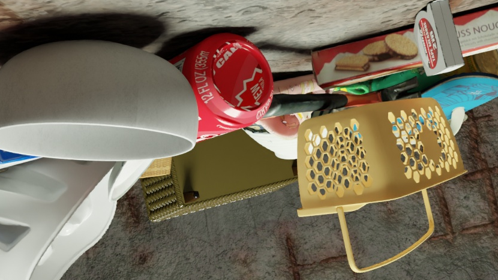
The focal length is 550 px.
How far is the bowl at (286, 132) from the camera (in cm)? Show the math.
Endpoints: (245, 128), (327, 113)
True size ≈ 14.3 cm
Apparent size = √((327 - 245)² + (128 - 113)²) = 83 px
Distance = focal length × true size / apparent size = 550 × 14.3 / 83 = 94.8 cm
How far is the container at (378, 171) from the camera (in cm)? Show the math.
Endpoints: (381, 102), (381, 267)
True size ≈ 18.1 cm
Apparent size = 267 - 102 = 165 px
Distance = focal length × true size / apparent size = 550 × 18.1 / 165 = 60.3 cm
